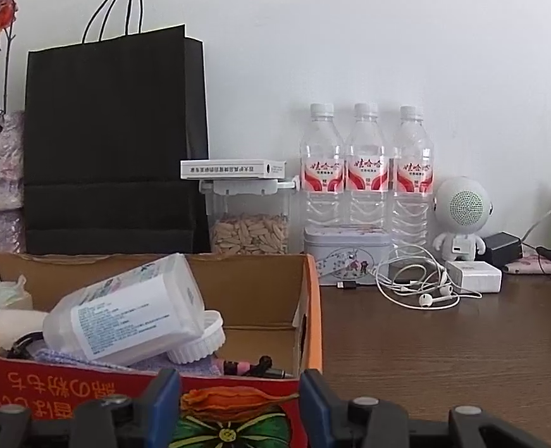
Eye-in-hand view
Is the spot at pixel 470,118 nearer the camera than the spot at pixel 78,427 is? Answer yes or no.
No
depth from camera for the spot at pixel 413,130
A rough figure will do. Write numbers in words.
Sixty-three centimetres
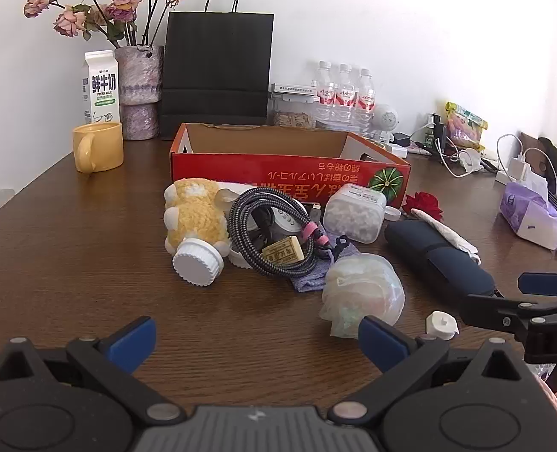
Is the spot at pixel 385,50 nearer the camera than the spot at pixel 7,281 is? Answer yes or no.
No
depth from camera for the spot at pixel 507,354
A rough figure will do. Write numbers in words.
Seven centimetres
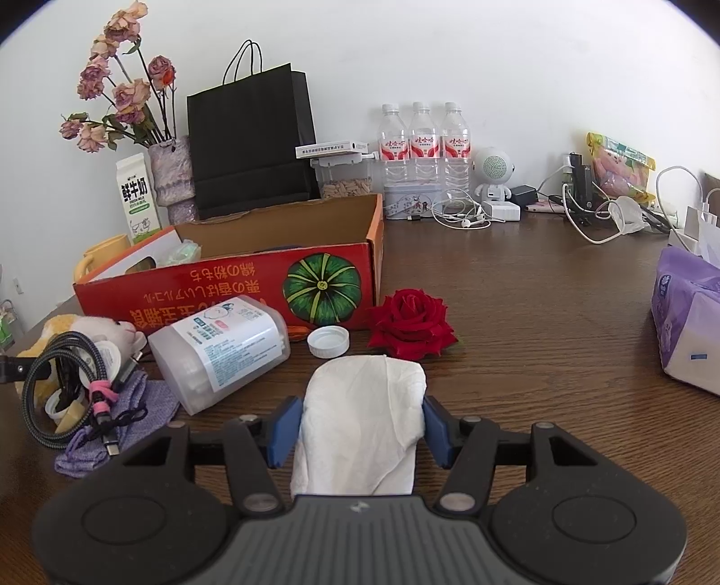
Is the spot at pixel 543,563 nearer the camera than the spot at pixel 456,349 is? Answer yes or no.
Yes
depth from camera for the spot at pixel 170,238
A rough figure will do. Write numbers in words.
Forty-four centimetres
